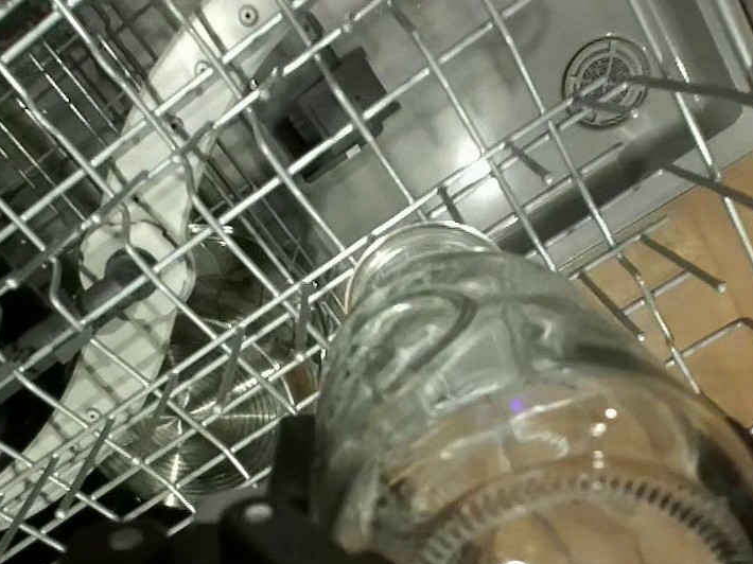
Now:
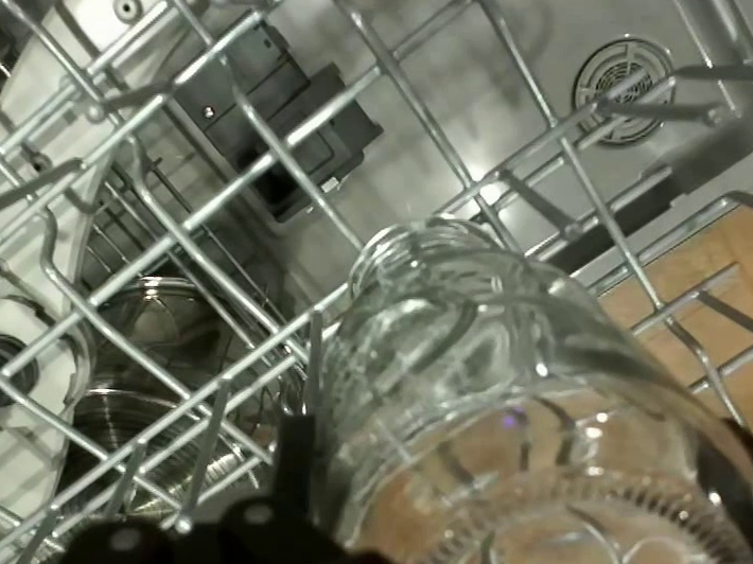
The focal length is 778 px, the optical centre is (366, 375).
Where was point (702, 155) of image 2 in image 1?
[668, 139]
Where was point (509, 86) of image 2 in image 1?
[508, 73]
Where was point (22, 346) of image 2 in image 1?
[153, 258]
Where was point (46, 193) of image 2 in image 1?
[184, 146]
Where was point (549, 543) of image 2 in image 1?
moved
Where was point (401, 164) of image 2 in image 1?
[414, 136]
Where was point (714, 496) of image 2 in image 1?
moved
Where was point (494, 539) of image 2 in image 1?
moved
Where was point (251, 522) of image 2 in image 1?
on the gripper
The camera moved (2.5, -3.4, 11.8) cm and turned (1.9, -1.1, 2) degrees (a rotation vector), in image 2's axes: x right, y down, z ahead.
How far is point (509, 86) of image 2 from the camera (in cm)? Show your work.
Same point in image 1: (508, 73)
Lens distortion: small
Corrected for the turn = (508, 73) rotated by (-1.9, 1.1, -2) degrees = (512, 96)
Disparity in y = 96 − 86 = 10 px
Pixels from centre = 96 − 375 = -279 px
Depth = (focal length × move down − pixels from centre × move ahead) / disparity = (778 × (-3.4) − (-279) × 11.8) / 10 = (-2645.2 − (-3292.2)) / 10 = 647 / 10 = 64.7 cm
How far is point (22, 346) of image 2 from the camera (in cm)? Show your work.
Same point in image 1: (153, 258)
Lens distortion: small
Corrected for the turn = (153, 258) rotated by (-1.9, 1.1, -2) degrees = (166, 292)
Disparity in x = 166 − 22 = 144 px
Pixels from centre = 166 − 366 = -200 px
Depth = (focal length × move right − pixels from centre × move ahead) / disparity = (778 × 2.5 − (-200) × 11.8) / 144 = (1945 − (-2360)) / 144 = 4305 / 144 = 29.9 cm
